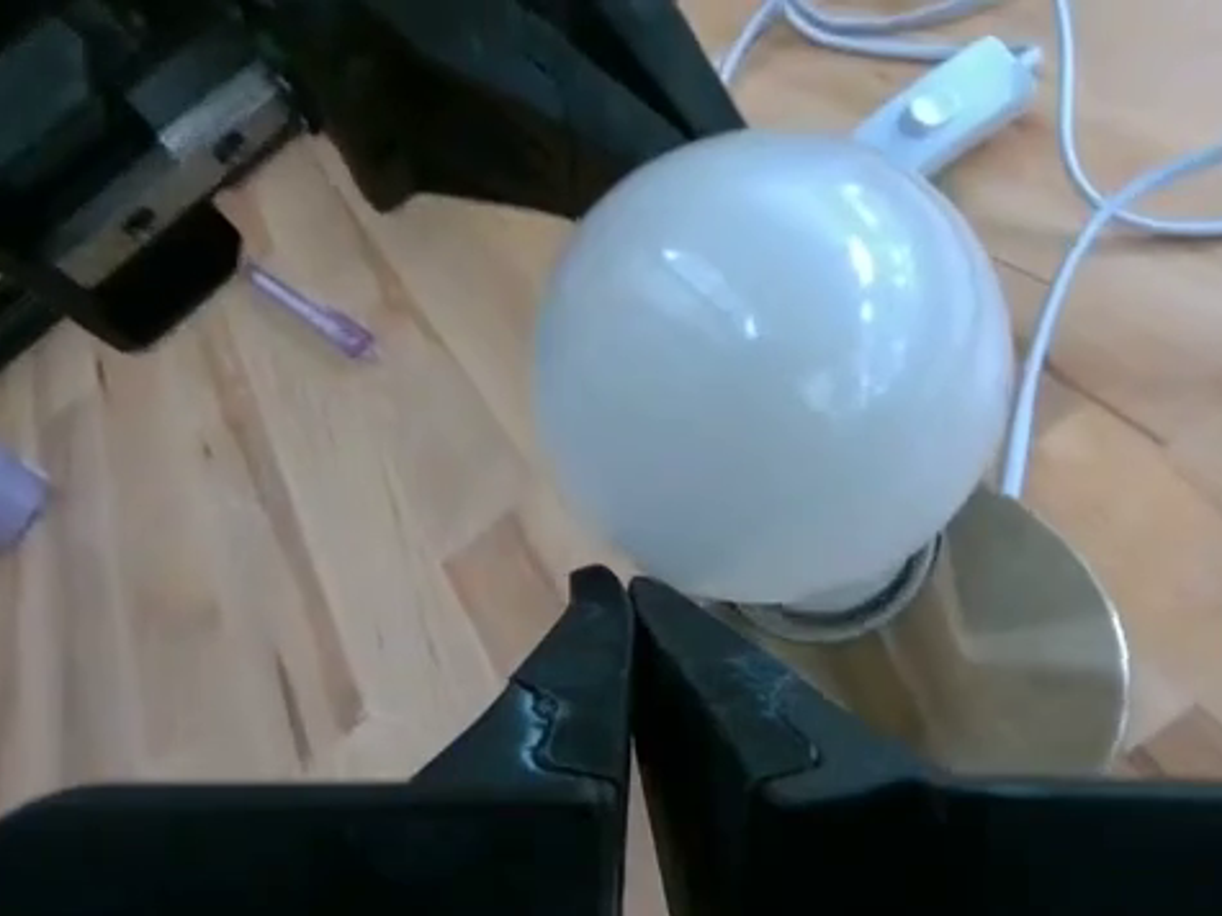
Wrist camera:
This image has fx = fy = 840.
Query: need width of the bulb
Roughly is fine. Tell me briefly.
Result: About 6 centimeters across.
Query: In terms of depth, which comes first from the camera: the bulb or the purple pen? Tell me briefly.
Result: the bulb
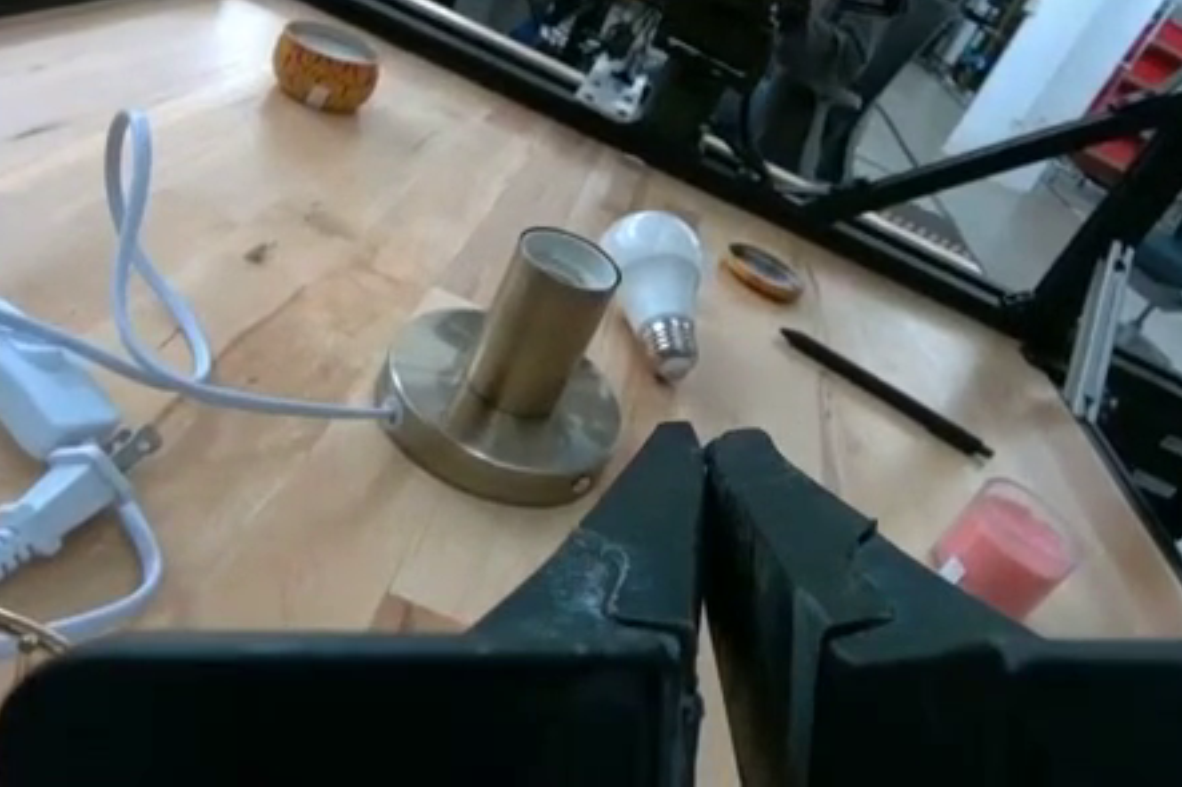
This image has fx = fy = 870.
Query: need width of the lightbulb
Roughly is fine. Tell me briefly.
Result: About 4 centimeters across.
